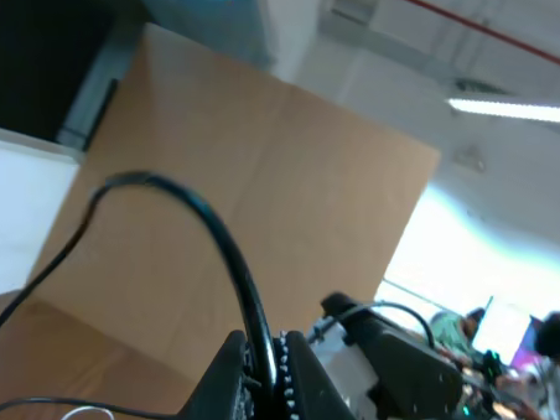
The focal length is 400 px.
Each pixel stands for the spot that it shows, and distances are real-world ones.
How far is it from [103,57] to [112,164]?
0.899ft

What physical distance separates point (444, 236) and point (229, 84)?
3111 millimetres

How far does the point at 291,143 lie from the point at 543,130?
3.500 meters

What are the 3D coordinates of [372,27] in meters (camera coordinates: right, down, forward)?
(0.745, -1.476, 3.277)

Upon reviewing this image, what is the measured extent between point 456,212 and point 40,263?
340.6 centimetres

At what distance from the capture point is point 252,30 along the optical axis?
2432 mm

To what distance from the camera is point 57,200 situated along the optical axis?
984mm

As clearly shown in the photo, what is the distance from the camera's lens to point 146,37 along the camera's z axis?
3.320 ft

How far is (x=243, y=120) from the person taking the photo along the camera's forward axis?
3.297 feet

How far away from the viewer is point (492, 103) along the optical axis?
309.3cm

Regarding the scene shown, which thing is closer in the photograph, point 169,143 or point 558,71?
point 169,143

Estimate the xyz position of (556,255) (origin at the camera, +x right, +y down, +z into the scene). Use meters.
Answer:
(2.417, 0.401, 3.574)

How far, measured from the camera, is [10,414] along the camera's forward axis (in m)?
0.621

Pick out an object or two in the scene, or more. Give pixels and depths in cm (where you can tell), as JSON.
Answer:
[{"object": "cardboard panel", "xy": [276, 198], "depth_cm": 99.9}, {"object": "cable", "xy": [227, 254]}]

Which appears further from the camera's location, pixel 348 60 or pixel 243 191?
pixel 348 60

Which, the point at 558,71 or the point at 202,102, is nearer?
the point at 202,102

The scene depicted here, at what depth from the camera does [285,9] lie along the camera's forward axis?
2241 millimetres

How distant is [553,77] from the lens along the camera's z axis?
3005mm
